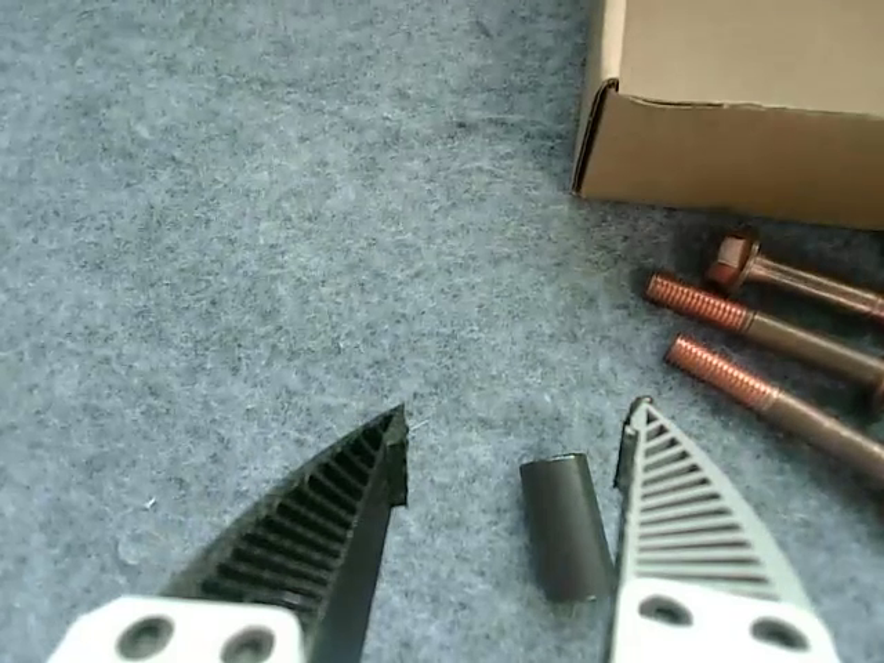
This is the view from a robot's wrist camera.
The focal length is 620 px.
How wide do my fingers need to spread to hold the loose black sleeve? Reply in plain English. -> The loose black sleeve: about 1.8 centimeters.
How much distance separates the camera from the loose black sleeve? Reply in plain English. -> Depth: 15.3 centimeters.
